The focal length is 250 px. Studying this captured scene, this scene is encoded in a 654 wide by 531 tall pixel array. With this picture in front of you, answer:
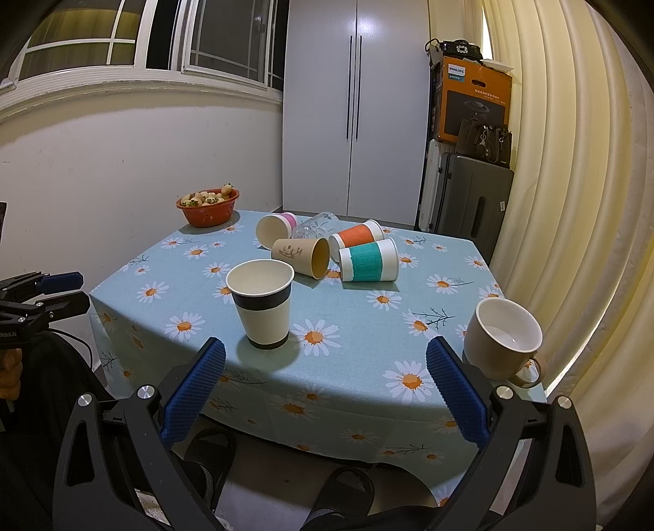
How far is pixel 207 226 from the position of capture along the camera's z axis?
625 millimetres

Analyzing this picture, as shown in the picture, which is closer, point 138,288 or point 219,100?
point 138,288

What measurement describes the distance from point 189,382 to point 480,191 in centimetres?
135.6

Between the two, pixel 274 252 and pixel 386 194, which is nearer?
pixel 274 252

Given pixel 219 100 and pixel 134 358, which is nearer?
pixel 134 358

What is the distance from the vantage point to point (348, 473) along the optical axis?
17.61 inches

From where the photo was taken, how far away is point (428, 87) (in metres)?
1.226

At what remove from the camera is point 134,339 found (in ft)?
1.097

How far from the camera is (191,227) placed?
631mm

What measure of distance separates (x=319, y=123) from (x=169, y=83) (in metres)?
1.141

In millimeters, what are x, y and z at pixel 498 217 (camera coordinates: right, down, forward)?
(915, -284, 1070)

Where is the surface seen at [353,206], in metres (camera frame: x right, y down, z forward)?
(0.215, -0.484, 1.808)

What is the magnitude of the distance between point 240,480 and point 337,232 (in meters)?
0.624

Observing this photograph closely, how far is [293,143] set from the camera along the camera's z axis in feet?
5.446

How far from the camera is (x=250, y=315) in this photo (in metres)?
0.259

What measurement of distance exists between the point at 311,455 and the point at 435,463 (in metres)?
0.345

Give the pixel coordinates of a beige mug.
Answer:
(505, 339)

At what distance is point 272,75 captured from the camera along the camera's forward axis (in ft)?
4.385
